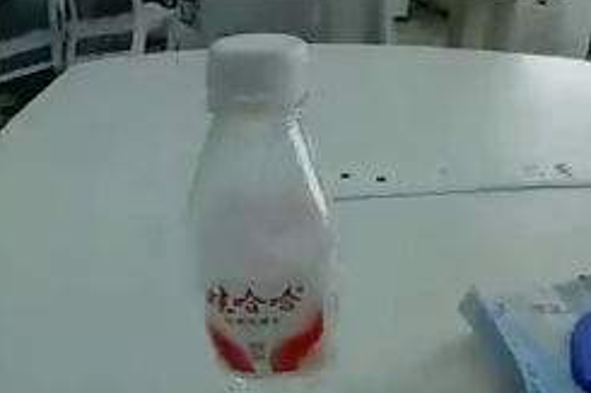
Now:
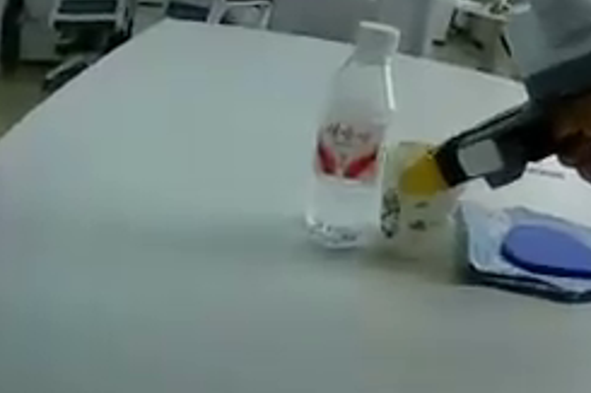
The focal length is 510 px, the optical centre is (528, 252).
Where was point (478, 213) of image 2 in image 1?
[517, 308]
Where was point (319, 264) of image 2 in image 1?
out of view
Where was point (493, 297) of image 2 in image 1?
out of view
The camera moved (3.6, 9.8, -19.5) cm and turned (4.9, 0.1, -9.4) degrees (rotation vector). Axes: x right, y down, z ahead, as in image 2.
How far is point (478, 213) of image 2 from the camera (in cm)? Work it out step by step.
Same point in image 1: (517, 308)
Lens distortion: small
Without the rotation = (517, 308) rotated by (-4.9, -0.1, 9.4) degrees = (503, 350)
Shift in y = 350 - 213 = 137 px
Pixels from centre = 350 - 252 = 98 px
Depth = (focal length · move down - pixels from centre · move ahead) / shift = (510 · 9.8 - 98 · (-19.5)) / 137 = (4998 - (-1911)) / 137 = 6909 / 137 = 50.4 cm
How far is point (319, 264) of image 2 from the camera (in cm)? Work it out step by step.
Same point in image 1: out of view, so can't triangulate
Estimated depth ≈ 36.7 cm
